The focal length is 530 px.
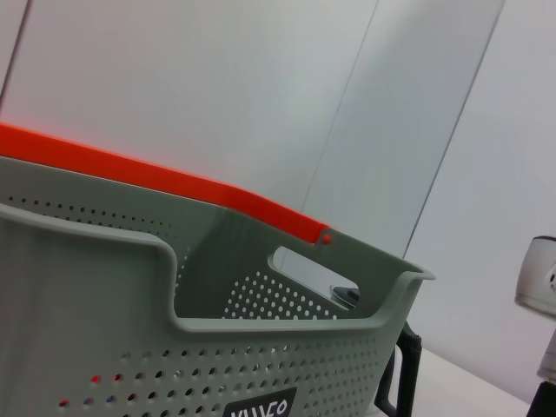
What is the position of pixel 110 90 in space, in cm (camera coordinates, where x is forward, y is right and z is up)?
(44.7, -13.6, 10.1)

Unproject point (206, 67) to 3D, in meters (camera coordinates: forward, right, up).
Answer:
(0.508, -0.063, 0.138)

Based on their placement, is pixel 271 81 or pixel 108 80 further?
pixel 271 81

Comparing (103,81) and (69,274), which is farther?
(103,81)

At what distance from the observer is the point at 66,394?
0.682ft

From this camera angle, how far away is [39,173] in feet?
1.374

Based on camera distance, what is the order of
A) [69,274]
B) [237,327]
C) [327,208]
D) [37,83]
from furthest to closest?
[327,208] → [37,83] → [237,327] → [69,274]

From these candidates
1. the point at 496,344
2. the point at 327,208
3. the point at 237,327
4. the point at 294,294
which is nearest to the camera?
the point at 237,327

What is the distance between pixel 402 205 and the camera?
35.47 inches

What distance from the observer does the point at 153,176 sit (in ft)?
1.619

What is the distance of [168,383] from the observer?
0.793ft

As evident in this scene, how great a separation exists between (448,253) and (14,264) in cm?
85.9

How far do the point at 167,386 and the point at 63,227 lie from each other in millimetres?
100

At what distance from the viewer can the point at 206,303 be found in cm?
55.1

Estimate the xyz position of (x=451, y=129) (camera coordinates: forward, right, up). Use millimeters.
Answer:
(932, 313, 145)

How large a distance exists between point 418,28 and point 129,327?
0.660 meters

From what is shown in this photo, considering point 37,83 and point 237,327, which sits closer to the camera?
point 237,327

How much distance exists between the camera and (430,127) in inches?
34.31

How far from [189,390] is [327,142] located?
0.478 metres

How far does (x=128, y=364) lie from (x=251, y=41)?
1.292ft

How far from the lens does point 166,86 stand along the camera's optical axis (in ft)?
1.586

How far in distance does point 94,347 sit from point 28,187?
250 millimetres

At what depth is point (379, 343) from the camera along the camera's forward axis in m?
0.379
